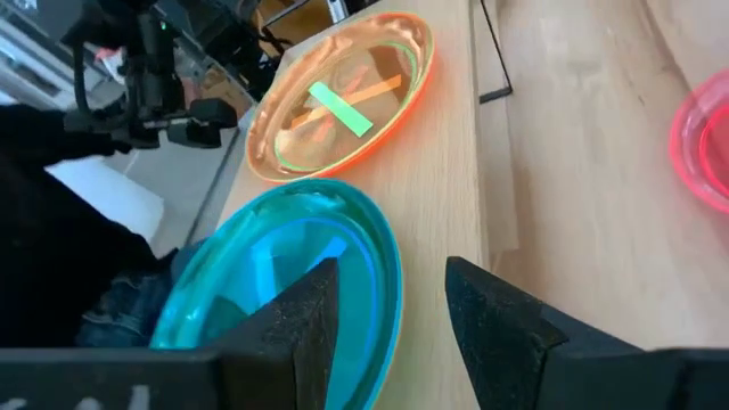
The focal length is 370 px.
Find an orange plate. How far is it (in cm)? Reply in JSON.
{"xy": [370, 62], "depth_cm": 27.8}
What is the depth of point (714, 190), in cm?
24.6
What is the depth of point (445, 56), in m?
0.24
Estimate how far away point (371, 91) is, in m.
0.26
